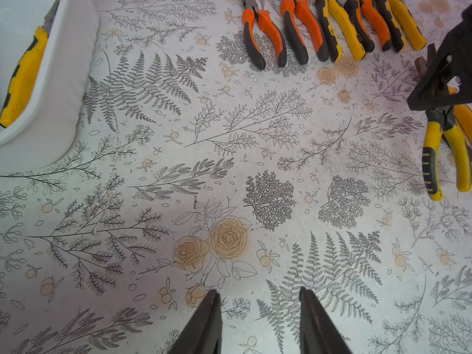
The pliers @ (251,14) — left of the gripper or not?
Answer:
yes
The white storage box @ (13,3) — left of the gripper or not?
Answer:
yes
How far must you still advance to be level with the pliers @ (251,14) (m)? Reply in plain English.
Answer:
Moving straight along its axis, the tool tip reaches the level of the pliers @ (251,14) after 0.280 metres.
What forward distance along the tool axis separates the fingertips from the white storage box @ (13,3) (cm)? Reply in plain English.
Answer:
Ignoring sideways offset, the white storage box @ (13,3) is ahead of the fingertips along the tool axis by 24.0 centimetres.
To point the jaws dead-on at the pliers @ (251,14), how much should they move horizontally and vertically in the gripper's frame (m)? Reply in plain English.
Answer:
Aligning the claw with the pliers @ (251,14) in the gripper's own frame takes 0.019 metres left and 0.140 metres up.
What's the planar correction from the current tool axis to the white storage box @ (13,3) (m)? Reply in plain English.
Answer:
The in-plane displacement from the gripper axis to the white storage box @ (13,3) amounts to 0.291 metres left and 0.144 metres up.
